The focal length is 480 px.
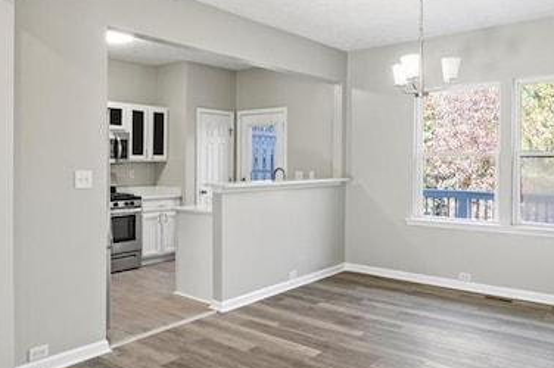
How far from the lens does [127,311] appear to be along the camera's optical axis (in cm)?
439

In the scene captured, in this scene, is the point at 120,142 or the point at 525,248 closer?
the point at 525,248

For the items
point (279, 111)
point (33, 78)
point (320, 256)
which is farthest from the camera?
point (279, 111)

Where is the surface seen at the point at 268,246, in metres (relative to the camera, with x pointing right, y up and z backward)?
(-0.09, -0.64, -5.03)

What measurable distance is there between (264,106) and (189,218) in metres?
2.77

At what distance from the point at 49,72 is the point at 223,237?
2.13 meters

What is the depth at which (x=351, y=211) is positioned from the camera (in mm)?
6155

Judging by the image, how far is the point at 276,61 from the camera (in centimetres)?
499

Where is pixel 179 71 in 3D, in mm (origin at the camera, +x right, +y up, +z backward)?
(-1411, 1621, -6764)

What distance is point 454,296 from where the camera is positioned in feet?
16.9

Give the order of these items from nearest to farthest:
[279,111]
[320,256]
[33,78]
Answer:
[33,78] → [320,256] → [279,111]

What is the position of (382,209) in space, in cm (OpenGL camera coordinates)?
(126, -30, -590)

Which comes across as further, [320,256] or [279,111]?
[279,111]

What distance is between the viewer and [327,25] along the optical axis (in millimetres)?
4932

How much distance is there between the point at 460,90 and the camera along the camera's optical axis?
5.39m

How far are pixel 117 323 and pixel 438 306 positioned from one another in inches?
117

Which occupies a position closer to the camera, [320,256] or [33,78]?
[33,78]

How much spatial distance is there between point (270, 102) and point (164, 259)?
8.84 ft

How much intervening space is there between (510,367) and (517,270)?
1867mm

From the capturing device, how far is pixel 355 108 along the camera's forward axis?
238 inches

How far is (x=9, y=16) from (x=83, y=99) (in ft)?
2.41

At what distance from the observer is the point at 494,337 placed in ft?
13.1

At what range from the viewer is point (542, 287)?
194 inches
